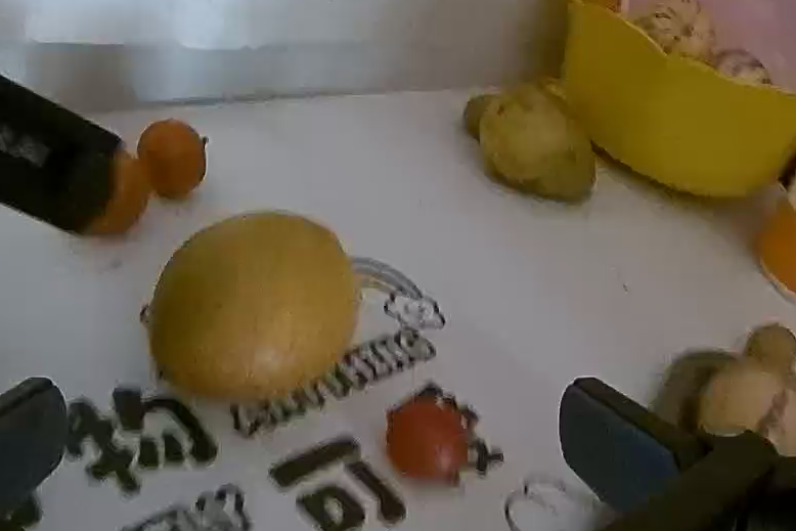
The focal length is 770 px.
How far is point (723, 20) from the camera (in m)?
0.419
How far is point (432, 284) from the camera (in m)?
0.304
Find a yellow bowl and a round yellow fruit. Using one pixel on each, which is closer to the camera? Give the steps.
Yellow bowl: at (699, 130), depth ≈ 40.1 cm
Round yellow fruit: at (255, 306), depth ≈ 20.0 cm
Depths: 20.0 < 40.1
Closer to the camera: round yellow fruit
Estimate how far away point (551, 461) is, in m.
0.239
